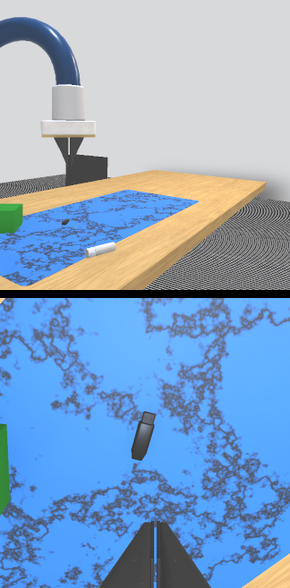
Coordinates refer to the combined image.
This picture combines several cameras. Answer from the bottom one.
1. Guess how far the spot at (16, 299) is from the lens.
Estimated at 0.206 meters.
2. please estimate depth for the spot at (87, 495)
It's roughly 0.257 meters from the lens.
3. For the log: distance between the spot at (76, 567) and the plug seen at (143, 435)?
About 0.123 meters apart.
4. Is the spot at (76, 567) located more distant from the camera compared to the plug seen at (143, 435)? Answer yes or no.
Yes
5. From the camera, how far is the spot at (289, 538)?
0.272 meters, roughly.
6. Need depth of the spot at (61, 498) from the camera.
0.258 meters.
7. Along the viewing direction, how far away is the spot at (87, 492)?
Close to 0.256 meters.
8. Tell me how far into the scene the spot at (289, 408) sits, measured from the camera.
0.230 meters, roughly.
